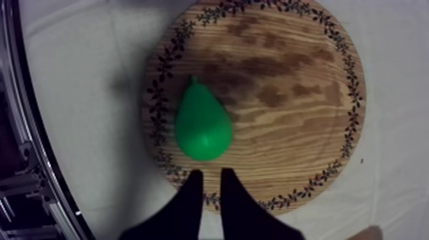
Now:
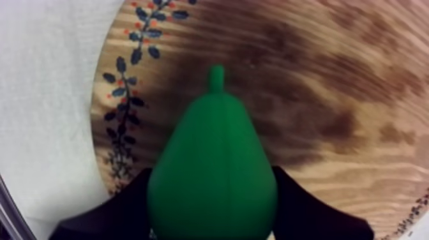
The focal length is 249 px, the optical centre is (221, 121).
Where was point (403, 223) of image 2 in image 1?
[343, 147]
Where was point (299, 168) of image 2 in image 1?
[253, 119]
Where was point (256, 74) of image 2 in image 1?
[217, 76]
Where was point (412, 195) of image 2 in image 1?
[339, 126]
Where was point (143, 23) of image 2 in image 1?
[163, 63]
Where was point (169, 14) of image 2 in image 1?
[174, 57]
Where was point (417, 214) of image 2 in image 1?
[352, 139]
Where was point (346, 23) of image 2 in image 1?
[252, 41]
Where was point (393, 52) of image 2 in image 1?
[283, 47]
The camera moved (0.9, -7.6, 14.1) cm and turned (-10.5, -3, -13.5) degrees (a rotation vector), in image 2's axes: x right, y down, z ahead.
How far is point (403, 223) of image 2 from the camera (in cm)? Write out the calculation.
In image 1: (343, 147)
Lens distortion: too large to triangulate
Depth by eye ≈ 17.8 cm
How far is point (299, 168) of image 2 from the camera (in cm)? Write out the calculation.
In image 1: (253, 119)
Lens distortion: too large to triangulate
Depth by eye ≈ 15.5 cm
